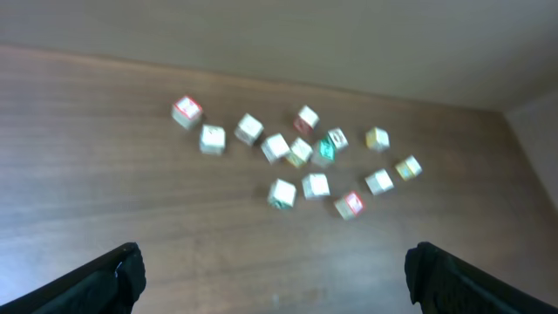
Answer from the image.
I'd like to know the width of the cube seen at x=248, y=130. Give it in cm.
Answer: ~3.7 cm
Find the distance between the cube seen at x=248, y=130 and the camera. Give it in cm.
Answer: ~45.1 cm
